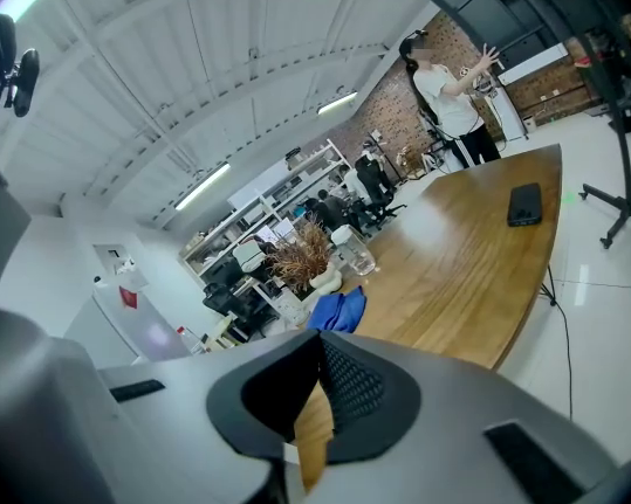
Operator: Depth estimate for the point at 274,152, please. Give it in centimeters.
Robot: About 359.2 cm
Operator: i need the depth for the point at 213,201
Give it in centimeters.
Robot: About 342.5 cm
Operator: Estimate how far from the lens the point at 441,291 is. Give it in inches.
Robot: About 11.3 in
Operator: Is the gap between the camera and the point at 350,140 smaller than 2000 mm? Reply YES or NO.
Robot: NO
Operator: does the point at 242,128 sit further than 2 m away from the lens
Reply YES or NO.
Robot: YES
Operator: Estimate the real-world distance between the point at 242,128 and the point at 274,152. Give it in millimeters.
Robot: About 1073 mm
